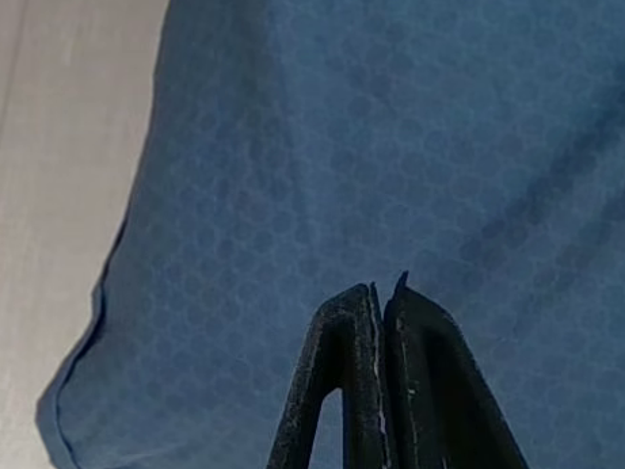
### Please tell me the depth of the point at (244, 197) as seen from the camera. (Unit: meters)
Roughly 0.275 meters from the viewpoint.

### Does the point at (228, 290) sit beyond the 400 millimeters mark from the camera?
no

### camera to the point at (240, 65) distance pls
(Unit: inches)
Maybe 11.0 inches.

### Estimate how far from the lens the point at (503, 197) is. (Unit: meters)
It's about 0.257 meters away.

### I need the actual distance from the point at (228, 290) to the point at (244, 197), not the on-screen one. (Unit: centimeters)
Best guess: 2.9 centimeters.

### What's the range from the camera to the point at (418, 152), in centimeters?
It's about 26.3 centimeters away.

